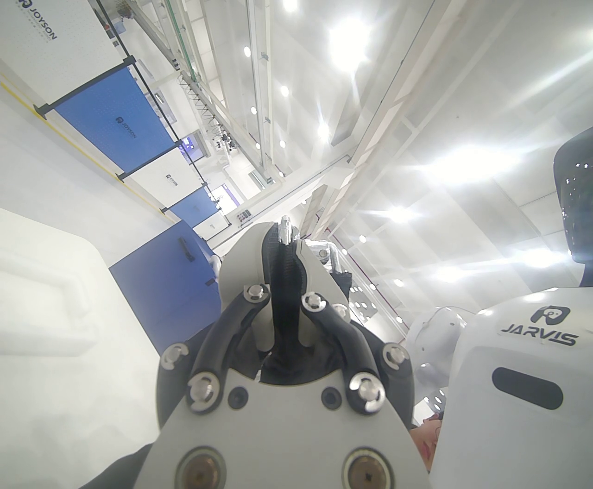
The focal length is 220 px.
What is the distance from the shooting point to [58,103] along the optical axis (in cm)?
197.1

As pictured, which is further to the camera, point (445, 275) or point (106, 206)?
point (445, 275)

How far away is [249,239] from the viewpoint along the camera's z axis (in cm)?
13.1

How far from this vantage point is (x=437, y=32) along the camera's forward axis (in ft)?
7.080

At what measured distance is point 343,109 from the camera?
405.5 centimetres

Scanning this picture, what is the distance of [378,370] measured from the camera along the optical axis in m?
0.078

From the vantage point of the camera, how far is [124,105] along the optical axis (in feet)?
7.822

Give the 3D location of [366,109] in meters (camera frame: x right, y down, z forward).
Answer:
(1.424, -2.446, 3.915)

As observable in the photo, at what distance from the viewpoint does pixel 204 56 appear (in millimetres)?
5649

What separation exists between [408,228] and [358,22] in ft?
13.210

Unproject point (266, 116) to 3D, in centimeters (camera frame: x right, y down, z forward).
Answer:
(-58.0, -345.9, 590.6)

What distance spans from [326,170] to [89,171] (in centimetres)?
386.4

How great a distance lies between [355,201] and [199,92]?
547.4 centimetres

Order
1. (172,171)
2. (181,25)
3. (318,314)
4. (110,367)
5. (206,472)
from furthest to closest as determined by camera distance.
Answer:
(181,25) > (172,171) > (110,367) > (318,314) > (206,472)

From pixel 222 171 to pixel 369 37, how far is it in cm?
484.7

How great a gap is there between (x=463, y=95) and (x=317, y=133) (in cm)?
303.9

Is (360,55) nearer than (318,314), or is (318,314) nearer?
(318,314)

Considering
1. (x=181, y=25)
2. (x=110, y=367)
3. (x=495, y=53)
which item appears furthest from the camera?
(x=181, y=25)

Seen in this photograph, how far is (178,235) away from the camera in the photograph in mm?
1067

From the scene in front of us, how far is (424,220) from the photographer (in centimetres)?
459.2

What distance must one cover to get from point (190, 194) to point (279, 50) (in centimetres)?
359.5

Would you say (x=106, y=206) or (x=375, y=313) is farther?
(x=375, y=313)

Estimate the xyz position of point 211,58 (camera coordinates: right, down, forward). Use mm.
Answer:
(-2077, -5044, 5724)
